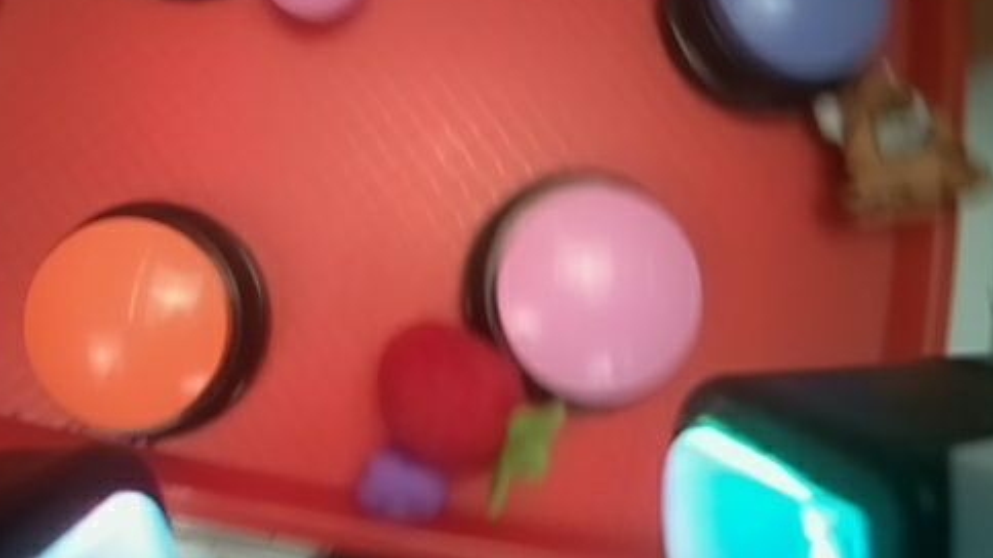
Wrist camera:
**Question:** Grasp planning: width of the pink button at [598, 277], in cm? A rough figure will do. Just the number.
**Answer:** 7

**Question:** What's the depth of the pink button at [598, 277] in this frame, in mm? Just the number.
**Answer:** 227

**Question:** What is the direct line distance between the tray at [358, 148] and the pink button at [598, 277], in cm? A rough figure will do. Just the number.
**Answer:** 10

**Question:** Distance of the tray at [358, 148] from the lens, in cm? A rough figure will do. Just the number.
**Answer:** 26

